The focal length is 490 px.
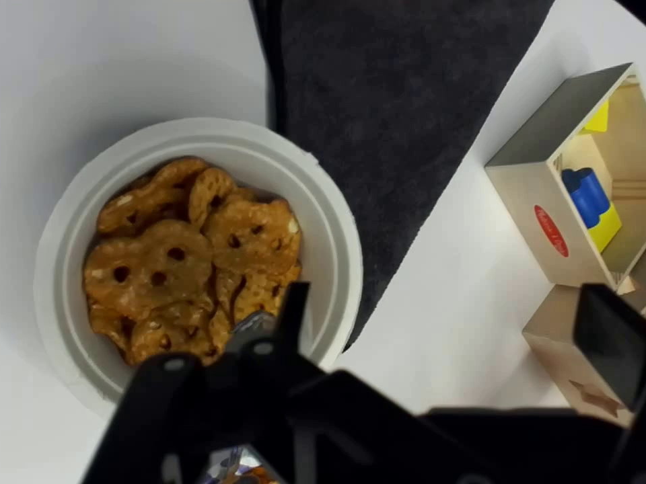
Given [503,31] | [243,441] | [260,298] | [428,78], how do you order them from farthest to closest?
[503,31] > [428,78] > [260,298] > [243,441]

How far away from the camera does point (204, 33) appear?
287mm

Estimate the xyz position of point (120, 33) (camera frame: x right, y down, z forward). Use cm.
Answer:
(-10.7, -11.1, 26.8)

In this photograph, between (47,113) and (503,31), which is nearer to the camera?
(47,113)

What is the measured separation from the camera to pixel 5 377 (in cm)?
25.3

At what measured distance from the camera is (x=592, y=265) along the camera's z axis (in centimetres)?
37.5

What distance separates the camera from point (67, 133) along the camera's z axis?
0.260 m

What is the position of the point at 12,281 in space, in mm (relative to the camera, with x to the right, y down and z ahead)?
(-153, 20, 252)

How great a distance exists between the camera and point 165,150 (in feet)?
0.758

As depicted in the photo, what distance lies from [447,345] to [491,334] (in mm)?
48

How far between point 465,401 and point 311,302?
18.9 cm

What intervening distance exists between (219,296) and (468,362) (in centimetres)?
22.7

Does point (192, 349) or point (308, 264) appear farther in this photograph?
point (308, 264)

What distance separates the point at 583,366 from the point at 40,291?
379 mm

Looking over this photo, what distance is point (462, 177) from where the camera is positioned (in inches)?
14.96

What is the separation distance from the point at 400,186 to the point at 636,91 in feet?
0.724

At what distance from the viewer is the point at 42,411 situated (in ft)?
0.856

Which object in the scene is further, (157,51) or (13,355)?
(157,51)

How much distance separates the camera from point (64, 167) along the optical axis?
260mm

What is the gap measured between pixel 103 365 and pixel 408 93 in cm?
25.1

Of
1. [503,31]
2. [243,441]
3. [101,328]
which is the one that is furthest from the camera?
[503,31]

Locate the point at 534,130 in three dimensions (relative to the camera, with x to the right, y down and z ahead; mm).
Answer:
(169, -89, 386)

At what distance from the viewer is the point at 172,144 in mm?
229
